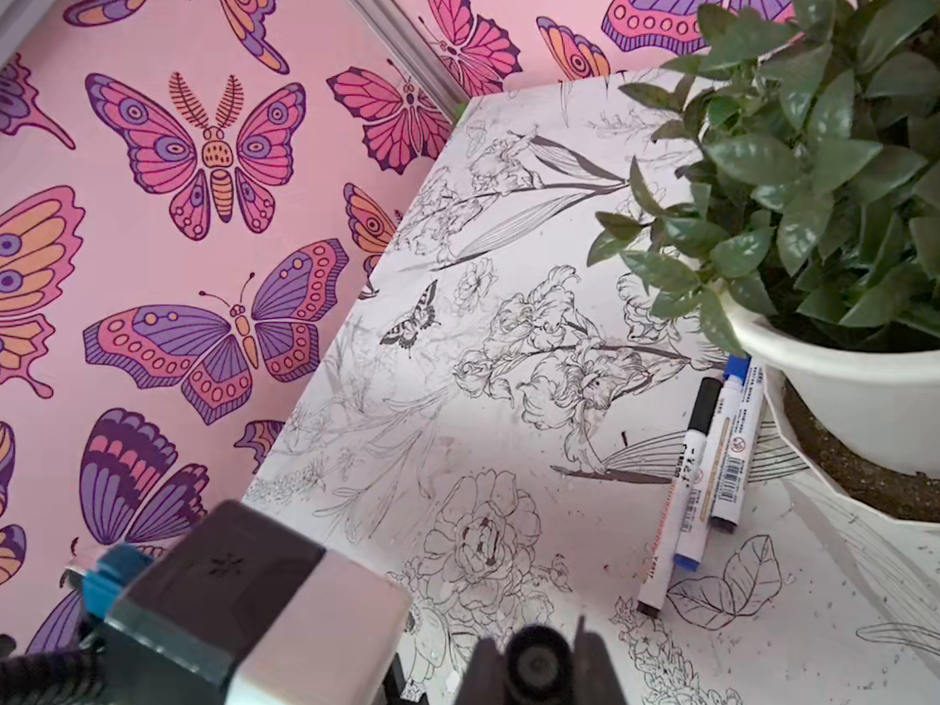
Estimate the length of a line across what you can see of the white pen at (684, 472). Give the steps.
Real size: about 13.5 cm
Edge pixels: (647, 614), (709, 377)
Size in the image = sqrt((709 - 647)^2 + (614 - 377)^2) = 245 px
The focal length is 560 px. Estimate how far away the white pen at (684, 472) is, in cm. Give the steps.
Distance = focal length * real size / size in the image = 560 * 13.5 / 245 = 30.9 cm
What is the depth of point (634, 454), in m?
0.371
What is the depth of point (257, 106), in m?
0.648
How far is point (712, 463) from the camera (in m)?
0.321
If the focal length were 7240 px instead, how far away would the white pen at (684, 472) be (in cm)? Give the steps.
Distance = focal length * real size / size in the image = 7240 * 13.5 / 245 = 398.9 cm
